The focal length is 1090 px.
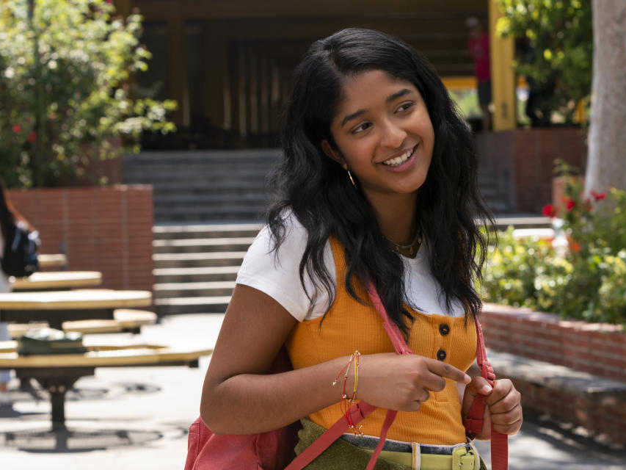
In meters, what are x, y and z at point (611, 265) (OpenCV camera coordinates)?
(2.00, 0.20, 7.26)

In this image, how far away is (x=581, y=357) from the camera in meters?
6.69

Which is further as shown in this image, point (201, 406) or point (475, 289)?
point (475, 289)

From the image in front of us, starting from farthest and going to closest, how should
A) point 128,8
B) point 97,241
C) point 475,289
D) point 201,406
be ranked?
point 128,8
point 97,241
point 475,289
point 201,406

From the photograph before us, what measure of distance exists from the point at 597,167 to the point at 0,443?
5193 mm

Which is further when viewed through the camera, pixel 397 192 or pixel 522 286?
pixel 522 286

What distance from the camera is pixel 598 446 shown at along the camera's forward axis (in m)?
6.29

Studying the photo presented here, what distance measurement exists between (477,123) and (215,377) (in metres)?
26.6

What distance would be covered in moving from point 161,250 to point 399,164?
11624 millimetres

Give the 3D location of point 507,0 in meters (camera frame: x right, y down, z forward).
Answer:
(2.61, -3.15, 14.56)

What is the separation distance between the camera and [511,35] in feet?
49.2

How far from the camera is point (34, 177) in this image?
44.2 feet

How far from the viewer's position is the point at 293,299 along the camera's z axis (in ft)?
6.34

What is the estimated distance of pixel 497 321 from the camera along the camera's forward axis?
7.77m

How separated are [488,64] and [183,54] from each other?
1046 cm

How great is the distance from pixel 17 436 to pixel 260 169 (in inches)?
419

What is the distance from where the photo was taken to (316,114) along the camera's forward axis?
2.12 metres

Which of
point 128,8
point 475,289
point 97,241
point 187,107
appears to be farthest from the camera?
point 187,107

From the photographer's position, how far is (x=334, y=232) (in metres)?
2.02

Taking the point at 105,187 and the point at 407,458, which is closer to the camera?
the point at 407,458

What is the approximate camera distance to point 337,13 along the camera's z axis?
2464 cm

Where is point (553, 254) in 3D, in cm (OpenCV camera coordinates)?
(197, 16, 889)

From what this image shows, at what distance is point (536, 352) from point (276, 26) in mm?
22742
